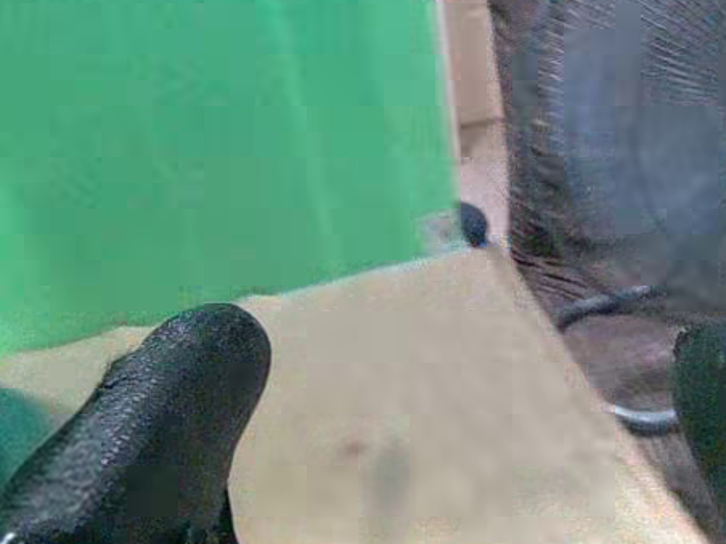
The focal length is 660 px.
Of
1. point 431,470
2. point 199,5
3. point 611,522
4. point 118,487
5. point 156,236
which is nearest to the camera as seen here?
point 118,487

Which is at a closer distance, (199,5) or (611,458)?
(611,458)

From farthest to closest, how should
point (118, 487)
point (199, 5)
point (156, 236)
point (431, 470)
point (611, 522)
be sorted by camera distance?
point (156, 236) > point (199, 5) > point (431, 470) > point (611, 522) > point (118, 487)

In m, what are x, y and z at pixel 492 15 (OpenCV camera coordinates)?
(0.156, -0.310, 0.787)

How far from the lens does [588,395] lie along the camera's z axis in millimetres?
271

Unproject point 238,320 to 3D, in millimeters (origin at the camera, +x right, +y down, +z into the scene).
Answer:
(-18, 7, 96)

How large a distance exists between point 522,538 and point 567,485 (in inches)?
1.11

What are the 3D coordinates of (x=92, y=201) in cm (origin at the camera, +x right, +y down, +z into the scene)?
(-14.4, -3.8, 36.5)

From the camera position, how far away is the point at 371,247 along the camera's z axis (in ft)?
1.307

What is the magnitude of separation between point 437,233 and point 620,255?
30.0 centimetres

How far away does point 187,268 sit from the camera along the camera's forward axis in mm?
392

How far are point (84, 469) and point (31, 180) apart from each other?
333 mm

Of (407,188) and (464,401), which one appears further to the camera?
(407,188)

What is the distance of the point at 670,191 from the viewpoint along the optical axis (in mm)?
542

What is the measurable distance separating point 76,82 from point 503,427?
26.1 centimetres

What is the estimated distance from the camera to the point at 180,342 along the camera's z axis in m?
0.085

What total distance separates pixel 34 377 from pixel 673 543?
1.097ft

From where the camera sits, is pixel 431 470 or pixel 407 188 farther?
pixel 407 188

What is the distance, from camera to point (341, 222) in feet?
1.277

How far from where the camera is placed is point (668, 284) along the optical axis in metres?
0.623

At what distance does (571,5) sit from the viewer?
19.45 inches

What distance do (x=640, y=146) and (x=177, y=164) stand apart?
366 millimetres

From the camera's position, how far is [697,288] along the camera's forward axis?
618 millimetres
